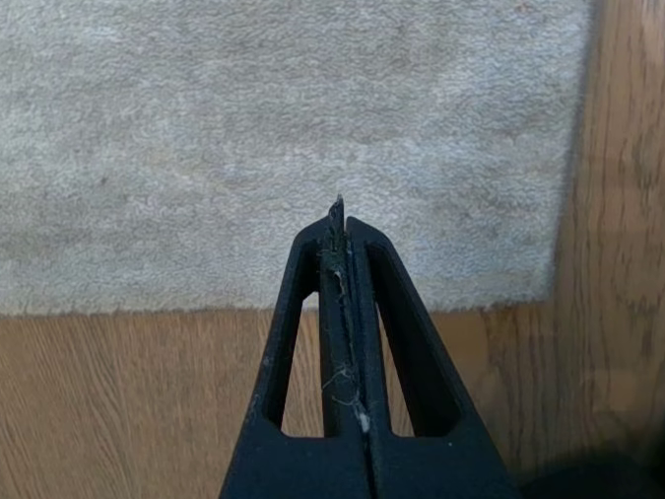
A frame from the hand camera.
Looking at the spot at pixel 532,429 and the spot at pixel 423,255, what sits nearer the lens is the spot at pixel 423,255.
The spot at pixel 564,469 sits 58.6 centimetres from the camera.
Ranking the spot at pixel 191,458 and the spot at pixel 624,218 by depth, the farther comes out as the spot at pixel 191,458.
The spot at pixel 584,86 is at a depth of 45.9 centimetres.
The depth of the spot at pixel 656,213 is 49.9 centimetres.
